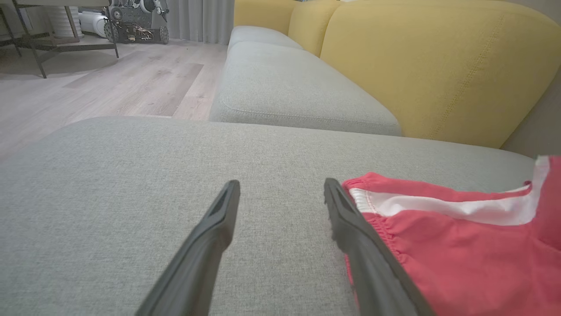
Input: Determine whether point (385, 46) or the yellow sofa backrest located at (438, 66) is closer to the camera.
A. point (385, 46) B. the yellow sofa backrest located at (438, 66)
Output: B
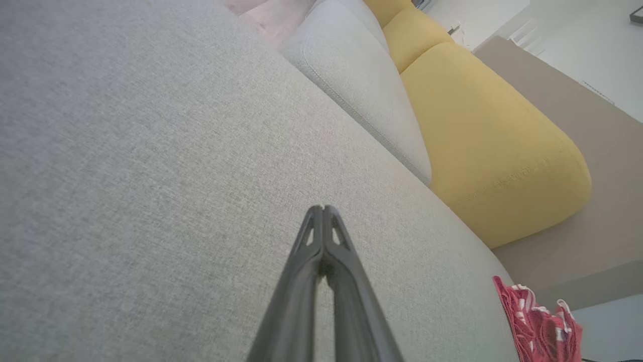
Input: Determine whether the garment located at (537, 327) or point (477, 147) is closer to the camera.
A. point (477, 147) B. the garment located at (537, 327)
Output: B
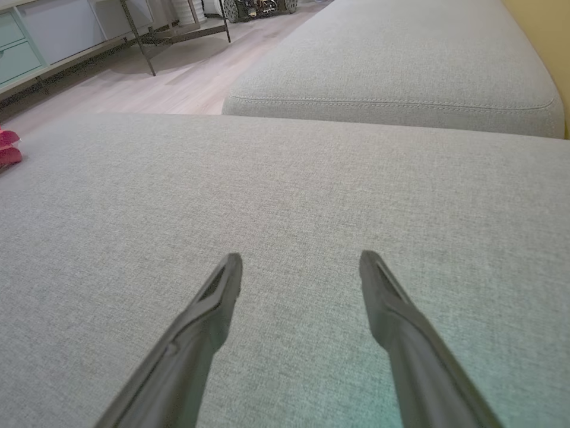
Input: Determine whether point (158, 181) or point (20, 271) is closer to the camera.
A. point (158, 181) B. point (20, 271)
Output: B
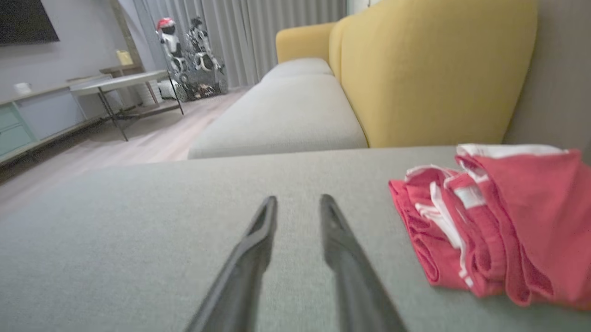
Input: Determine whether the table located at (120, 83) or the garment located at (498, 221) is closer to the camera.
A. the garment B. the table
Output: A
